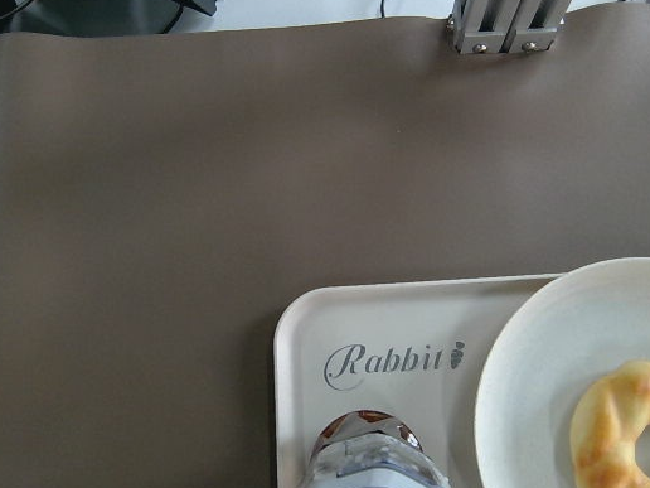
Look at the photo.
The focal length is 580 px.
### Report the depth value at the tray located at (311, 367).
about 35.9 cm

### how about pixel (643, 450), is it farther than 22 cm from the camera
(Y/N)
Y

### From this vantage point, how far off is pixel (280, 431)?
about 34.7 cm

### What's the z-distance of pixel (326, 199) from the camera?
about 38.7 cm

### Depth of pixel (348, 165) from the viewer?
about 39.2 cm

